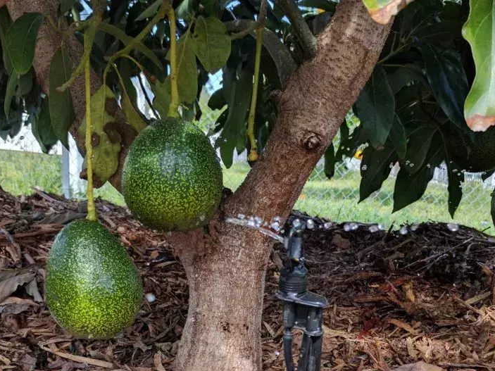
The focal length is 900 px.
The avocado stem near <89, 141> is roughly 7 mm across.
The object referred to as the avocado stem near <89, 141> is roughly 140 mm long.
The distance between the camera and the avocado stem near <89, 141> comes out to 781 mm.
